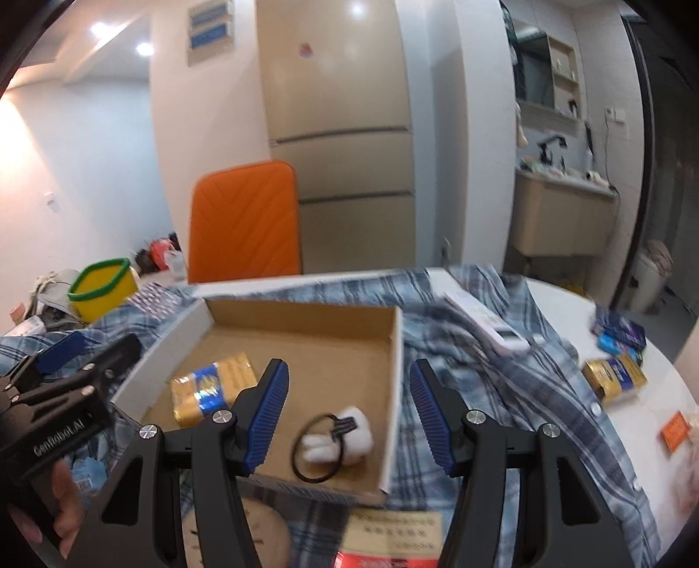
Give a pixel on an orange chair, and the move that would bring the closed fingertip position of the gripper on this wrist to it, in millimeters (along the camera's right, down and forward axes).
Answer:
[245, 221], offset (-237, -203, 435)

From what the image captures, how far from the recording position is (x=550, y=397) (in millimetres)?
155

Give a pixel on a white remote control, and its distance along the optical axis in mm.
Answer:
[486, 324], 243 mm

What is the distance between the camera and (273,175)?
1.672ft

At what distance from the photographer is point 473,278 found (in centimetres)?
35.0

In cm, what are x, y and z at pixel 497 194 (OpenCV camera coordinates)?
(64.1, -43.6, 97.7)

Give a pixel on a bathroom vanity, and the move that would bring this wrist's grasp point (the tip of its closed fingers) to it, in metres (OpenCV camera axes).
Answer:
(564, 219), offset (1.080, -0.415, 0.856)

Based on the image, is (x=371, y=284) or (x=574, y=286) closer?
(x=371, y=284)

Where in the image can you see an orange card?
(676, 431)

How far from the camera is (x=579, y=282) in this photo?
4.940ft

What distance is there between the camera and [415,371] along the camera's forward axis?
0.10 m

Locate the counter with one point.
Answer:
[647, 381]

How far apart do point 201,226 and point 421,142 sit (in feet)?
4.03

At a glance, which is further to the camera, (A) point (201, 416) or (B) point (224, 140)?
(B) point (224, 140)

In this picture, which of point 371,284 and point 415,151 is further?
point 415,151

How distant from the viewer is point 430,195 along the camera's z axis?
4.730 ft

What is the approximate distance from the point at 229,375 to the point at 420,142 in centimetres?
148.9

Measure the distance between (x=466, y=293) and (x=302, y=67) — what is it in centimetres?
91.1

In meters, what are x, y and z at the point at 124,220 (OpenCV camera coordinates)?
(-2.373, -0.782, 2.011)

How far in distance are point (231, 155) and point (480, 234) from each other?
1375mm

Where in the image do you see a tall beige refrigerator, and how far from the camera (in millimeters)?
(337, 132), 811 millimeters

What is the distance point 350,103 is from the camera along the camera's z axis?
751 mm

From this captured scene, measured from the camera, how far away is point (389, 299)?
33.8 centimetres
